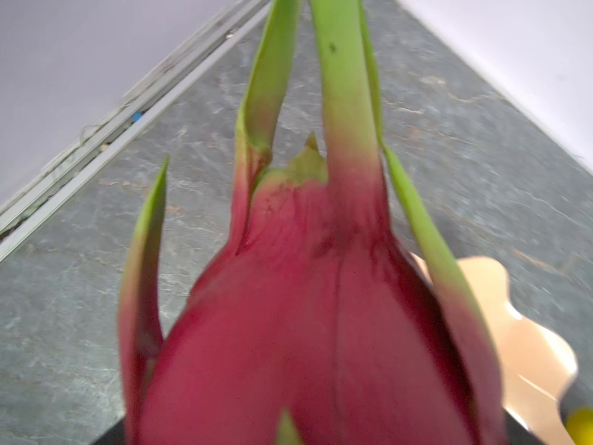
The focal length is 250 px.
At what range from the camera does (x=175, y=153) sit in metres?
0.250

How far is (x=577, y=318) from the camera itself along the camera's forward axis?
0.979 feet

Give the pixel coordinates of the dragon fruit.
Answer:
(318, 327)

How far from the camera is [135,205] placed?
0.769ft

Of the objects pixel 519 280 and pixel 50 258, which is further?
pixel 519 280

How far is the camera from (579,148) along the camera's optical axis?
361 millimetres

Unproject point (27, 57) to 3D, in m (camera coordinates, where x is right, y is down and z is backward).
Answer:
(-0.207, -0.119, -0.204)

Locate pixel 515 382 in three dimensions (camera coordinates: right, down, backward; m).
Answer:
(0.205, 0.139, -0.222)

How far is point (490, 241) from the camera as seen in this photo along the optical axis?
0.297 metres

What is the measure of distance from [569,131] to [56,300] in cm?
65.8

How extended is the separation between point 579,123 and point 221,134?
0.511 meters

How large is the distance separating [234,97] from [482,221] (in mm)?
328

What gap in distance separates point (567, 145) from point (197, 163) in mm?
534

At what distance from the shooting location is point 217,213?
24.5 centimetres

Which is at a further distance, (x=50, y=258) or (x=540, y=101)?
(x=540, y=101)

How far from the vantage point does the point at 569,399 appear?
0.900 ft

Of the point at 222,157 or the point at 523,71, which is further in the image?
the point at 523,71

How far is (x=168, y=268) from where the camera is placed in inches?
9.00
